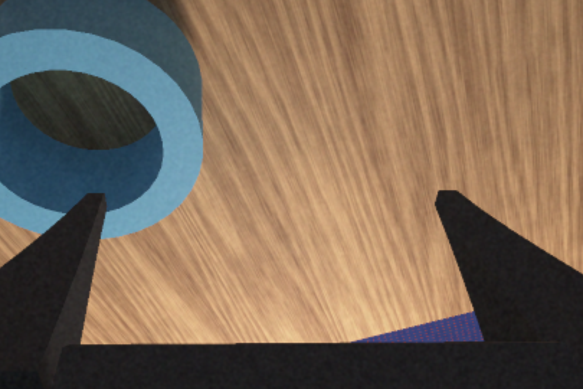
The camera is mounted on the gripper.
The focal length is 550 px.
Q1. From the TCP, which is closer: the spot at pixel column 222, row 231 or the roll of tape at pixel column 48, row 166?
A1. The roll of tape.

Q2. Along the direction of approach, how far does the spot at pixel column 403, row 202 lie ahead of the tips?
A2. 14.8 cm.

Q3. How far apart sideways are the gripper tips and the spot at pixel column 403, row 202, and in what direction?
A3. Right: 9.5 cm.

